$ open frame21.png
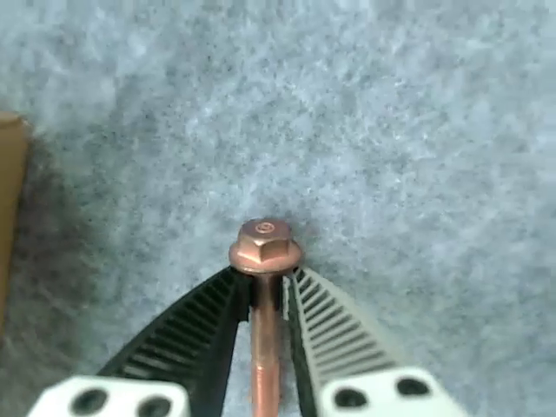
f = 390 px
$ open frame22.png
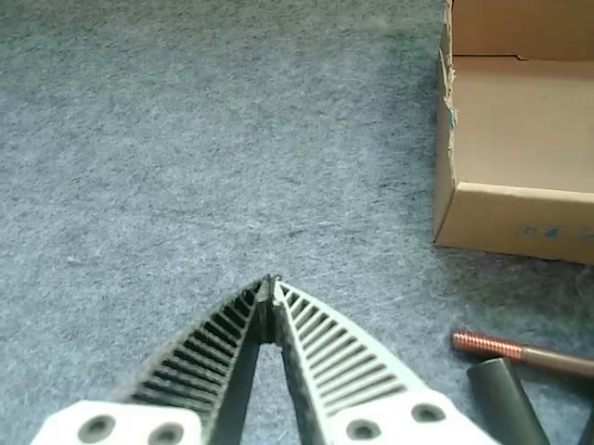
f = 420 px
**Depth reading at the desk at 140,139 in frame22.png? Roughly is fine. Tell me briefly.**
Maybe 282 millimetres.

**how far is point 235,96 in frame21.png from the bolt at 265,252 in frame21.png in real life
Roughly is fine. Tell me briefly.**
43 millimetres

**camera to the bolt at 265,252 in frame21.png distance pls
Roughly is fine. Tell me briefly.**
Estimated at 104 millimetres.

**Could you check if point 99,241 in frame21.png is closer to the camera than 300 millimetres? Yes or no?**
yes

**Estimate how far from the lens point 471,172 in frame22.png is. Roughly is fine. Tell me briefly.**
The camera is 233 millimetres from point 471,172 in frame22.png.

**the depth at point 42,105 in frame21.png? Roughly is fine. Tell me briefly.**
Roughly 112 millimetres.

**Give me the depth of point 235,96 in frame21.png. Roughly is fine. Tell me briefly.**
107 millimetres from the camera.

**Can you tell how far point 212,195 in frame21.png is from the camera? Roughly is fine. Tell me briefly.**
Its depth is about 116 millimetres.

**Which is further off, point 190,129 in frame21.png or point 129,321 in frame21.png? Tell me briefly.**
Point 129,321 in frame21.png is further.

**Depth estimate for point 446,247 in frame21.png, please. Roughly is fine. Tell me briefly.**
I'd say 116 millimetres.

